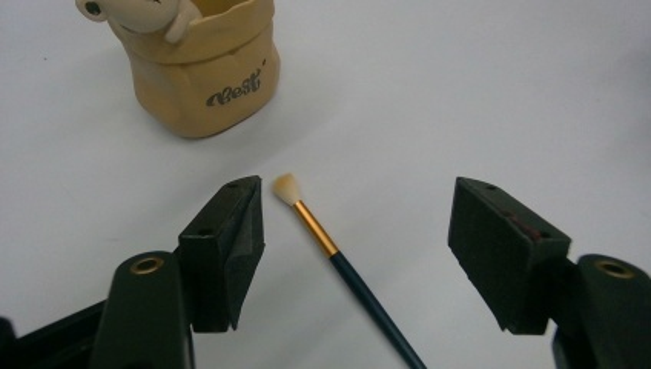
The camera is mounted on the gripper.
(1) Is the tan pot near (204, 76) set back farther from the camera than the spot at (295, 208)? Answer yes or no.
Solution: no
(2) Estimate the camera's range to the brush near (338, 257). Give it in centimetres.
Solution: approximately 17.5 cm
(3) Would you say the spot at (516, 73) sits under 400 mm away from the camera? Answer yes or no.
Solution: yes
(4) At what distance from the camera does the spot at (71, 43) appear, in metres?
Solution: approximately 0.223 m
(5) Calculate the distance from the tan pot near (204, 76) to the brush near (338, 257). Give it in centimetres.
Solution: approximately 11.3 cm
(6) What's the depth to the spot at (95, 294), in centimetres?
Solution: approximately 15.8 cm
